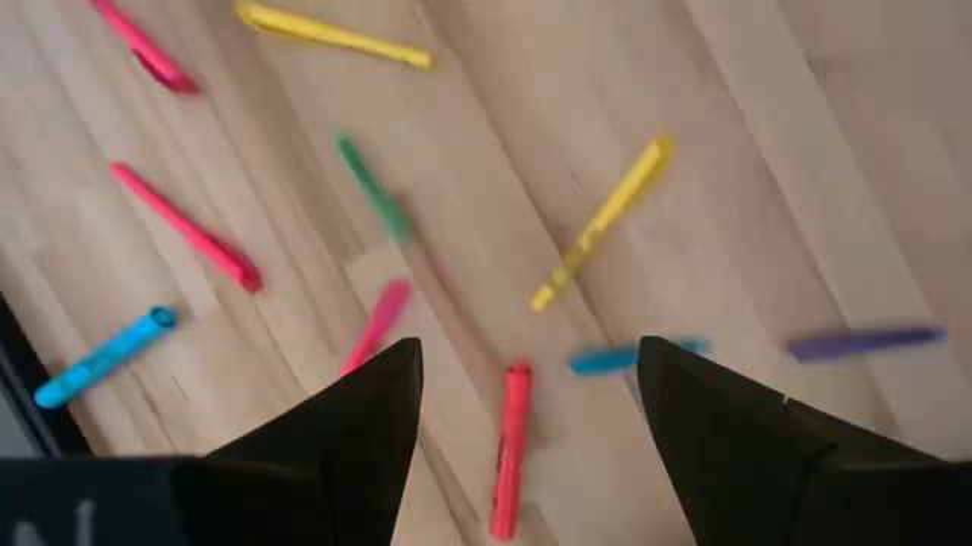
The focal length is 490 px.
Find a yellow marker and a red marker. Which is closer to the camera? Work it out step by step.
Yellow marker: pixel (656, 153), depth ≈ 30.3 cm
Red marker: pixel (228, 258), depth ≈ 33.8 cm
Depths: 30.3 < 33.8
Closer to the camera: yellow marker
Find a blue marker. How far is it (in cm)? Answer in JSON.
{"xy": [79, 378], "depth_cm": 35.3}
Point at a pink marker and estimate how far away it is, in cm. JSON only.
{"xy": [392, 301], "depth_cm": 33.5}
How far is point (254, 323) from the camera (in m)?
0.350
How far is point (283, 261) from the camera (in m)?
0.343
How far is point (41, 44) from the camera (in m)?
0.350
